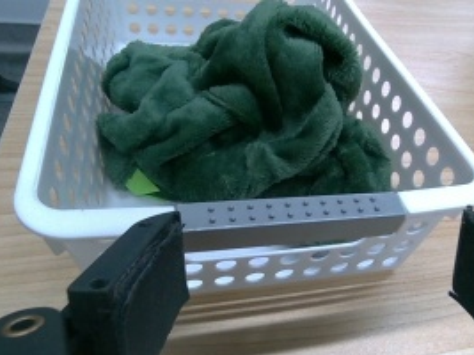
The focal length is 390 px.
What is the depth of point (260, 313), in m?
0.185
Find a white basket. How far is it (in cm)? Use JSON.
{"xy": [63, 181], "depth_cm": 14.4}
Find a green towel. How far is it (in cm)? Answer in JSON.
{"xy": [231, 128], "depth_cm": 19.8}
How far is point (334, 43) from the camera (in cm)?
18.2
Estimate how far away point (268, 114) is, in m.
0.195
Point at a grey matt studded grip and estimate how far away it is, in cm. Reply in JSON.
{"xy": [329, 217], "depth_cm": 13.0}
